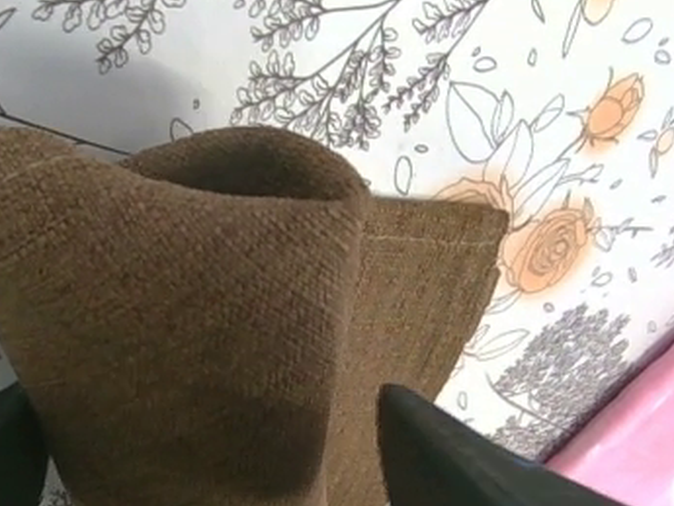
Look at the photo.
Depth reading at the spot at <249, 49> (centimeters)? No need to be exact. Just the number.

14

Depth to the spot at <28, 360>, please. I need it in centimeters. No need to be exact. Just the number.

11

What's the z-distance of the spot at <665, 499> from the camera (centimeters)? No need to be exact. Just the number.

37

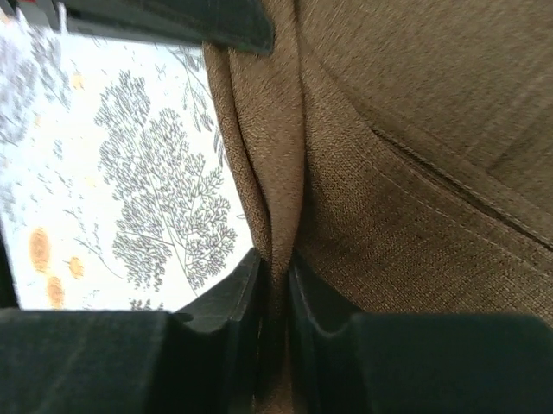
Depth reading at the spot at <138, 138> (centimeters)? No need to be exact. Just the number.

22

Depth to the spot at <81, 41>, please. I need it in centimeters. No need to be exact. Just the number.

25

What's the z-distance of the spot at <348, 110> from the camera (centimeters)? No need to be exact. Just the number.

14

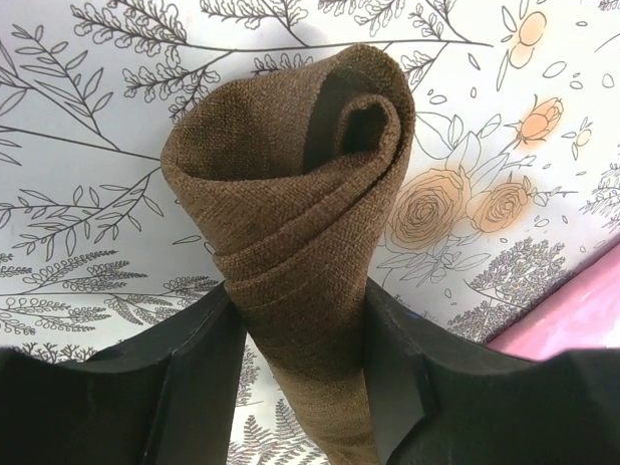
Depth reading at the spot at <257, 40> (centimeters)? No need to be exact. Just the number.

10

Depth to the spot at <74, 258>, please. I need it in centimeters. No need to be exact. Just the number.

12

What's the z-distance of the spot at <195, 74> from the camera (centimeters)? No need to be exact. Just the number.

10

